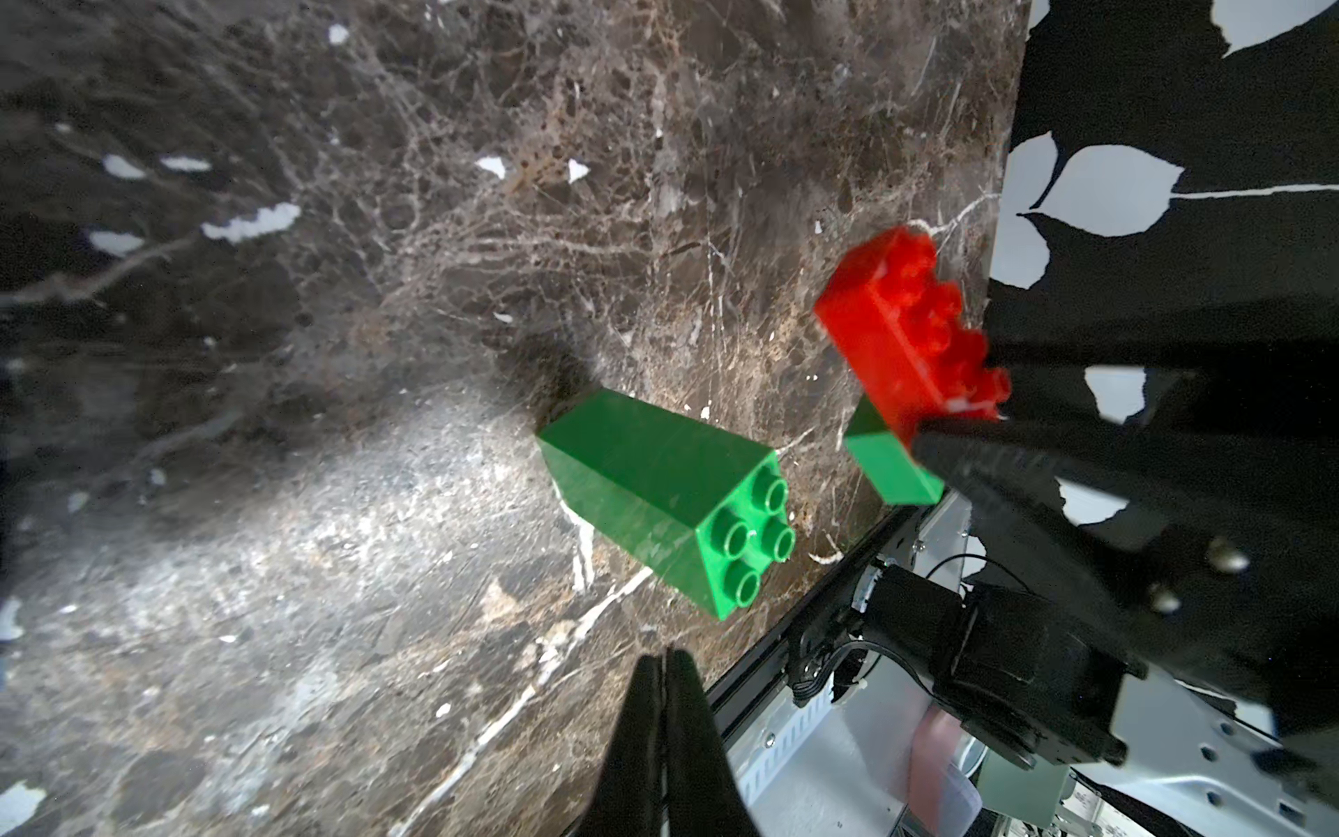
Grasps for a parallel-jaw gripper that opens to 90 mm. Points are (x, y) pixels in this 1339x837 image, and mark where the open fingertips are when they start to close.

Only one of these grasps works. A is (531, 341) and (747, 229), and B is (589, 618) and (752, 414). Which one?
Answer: B

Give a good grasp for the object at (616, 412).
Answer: [[593, 565], [739, 421]]

